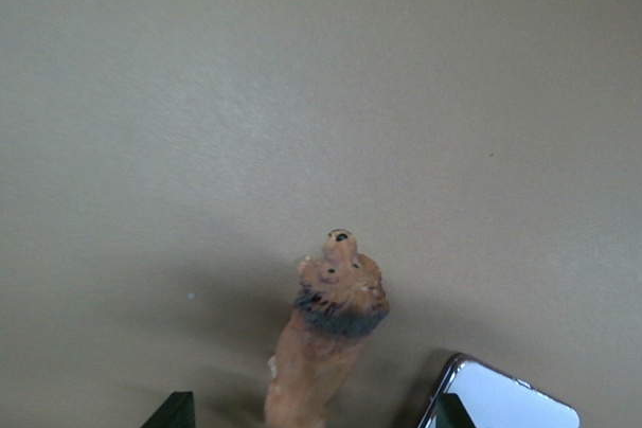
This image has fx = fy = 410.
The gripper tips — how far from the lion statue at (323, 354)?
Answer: 24 mm
